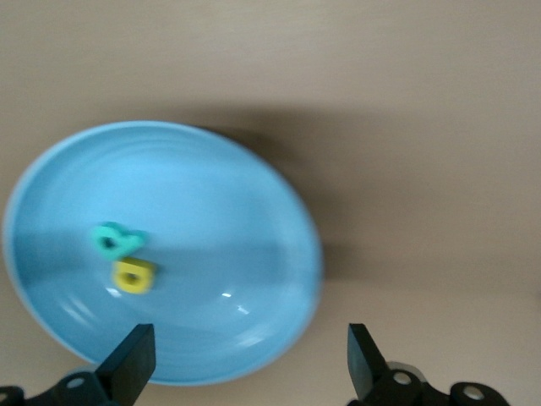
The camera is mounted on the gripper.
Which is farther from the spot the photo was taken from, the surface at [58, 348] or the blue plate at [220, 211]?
The surface at [58, 348]
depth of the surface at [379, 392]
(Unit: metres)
0.097 m
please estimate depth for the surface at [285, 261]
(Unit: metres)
0.225 m
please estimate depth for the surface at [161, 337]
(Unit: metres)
0.252 m
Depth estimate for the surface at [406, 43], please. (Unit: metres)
0.184 m
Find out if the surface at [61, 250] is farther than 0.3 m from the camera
No
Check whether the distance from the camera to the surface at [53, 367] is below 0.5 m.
Yes
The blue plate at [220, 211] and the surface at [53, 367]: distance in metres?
0.209 m
